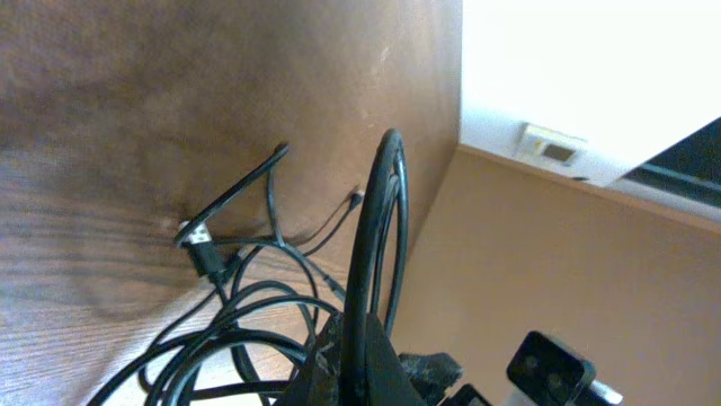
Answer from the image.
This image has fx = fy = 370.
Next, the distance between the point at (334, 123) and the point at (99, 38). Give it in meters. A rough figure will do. 0.18 meters.
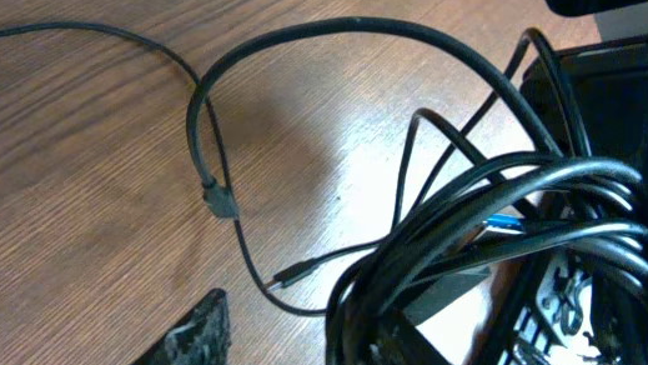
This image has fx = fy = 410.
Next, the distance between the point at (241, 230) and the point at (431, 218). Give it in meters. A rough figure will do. 0.18 meters.
